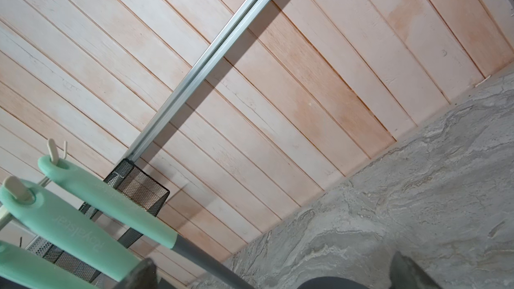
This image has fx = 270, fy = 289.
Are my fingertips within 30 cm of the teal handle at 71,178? yep
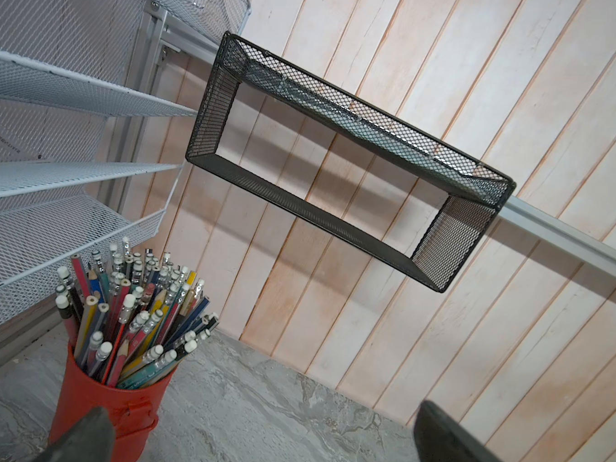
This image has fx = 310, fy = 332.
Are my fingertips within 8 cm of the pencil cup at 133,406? nope
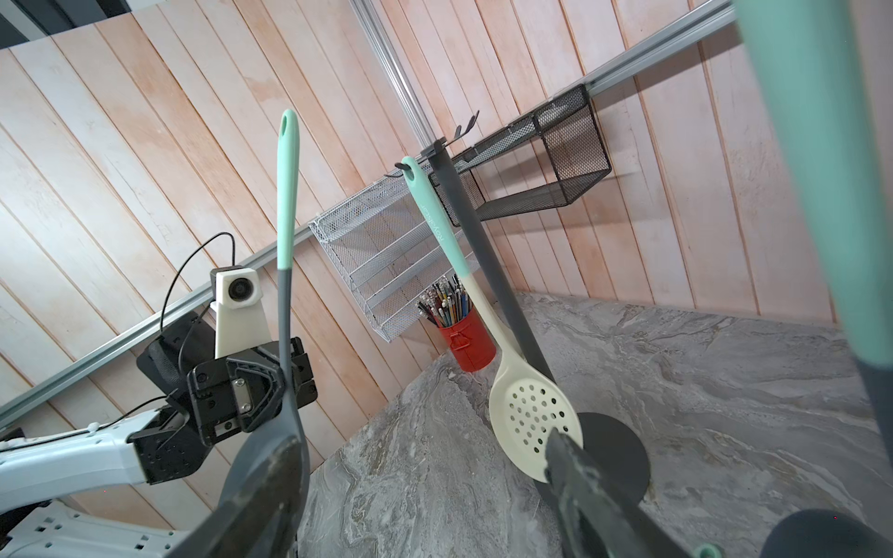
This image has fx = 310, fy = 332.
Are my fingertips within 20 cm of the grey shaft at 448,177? nope
